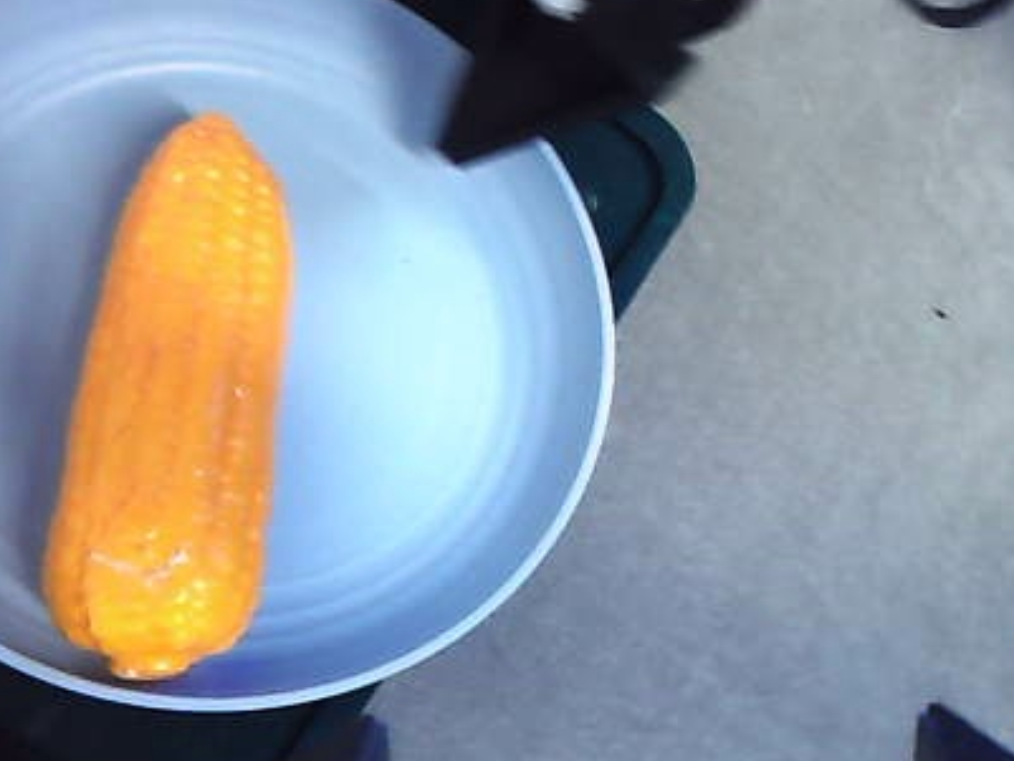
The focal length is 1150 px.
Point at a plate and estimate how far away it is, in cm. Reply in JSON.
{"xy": [448, 370], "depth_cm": 34.2}
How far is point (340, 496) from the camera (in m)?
0.323
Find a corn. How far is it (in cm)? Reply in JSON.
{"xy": [158, 542], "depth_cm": 25.3}
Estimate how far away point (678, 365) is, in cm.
37.6
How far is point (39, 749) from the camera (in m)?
0.282
